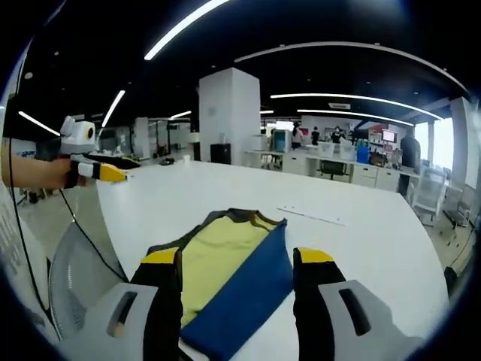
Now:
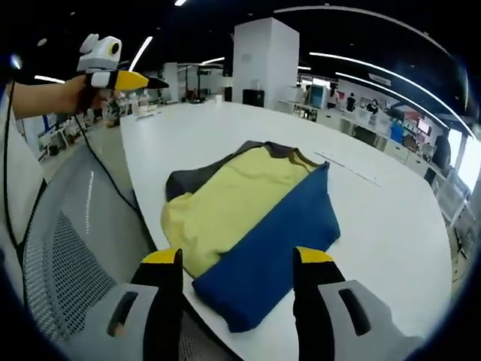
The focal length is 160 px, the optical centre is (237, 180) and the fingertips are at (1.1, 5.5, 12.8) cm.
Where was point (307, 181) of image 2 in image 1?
[266, 241]
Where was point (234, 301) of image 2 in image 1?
[212, 342]
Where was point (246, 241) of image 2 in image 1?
[218, 297]
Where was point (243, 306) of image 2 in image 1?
[219, 344]
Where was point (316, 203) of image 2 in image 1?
[275, 260]
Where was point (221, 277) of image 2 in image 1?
[201, 325]
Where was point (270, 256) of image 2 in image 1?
[236, 308]
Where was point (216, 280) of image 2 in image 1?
[197, 328]
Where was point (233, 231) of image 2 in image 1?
[204, 293]
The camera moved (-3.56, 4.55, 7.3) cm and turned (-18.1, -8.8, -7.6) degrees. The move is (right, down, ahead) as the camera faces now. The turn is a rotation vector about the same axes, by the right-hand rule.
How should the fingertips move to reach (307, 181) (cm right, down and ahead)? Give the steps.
Match in image 1: (266, 241)
Lens distortion: too large to triangulate
Estimated depth ~ 32.2 cm
Right of the camera ~ 15.1 cm
Down from the camera ~ 0.2 cm
Offset = (right, down, depth) - fingertips = (15.1, 0.2, 32.2) - (1.1, 5.5, 12.8) = (14.0, -5.3, 19.4) cm
Between the fingers? no
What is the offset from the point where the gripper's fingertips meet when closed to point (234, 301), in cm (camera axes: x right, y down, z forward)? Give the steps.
Match in image 1: (212, 342)
Lens distortion: too large to triangulate
Estimated depth ~ 13.9 cm
Right of the camera ~ -0.3 cm
Down from the camera ~ 13.4 cm
Offset = (right, down, depth) - fingertips = (-0.3, 13.4, 13.9) - (1.1, 5.5, 12.8) = (-1.4, 7.9, 1.1) cm
Between the fingers? no
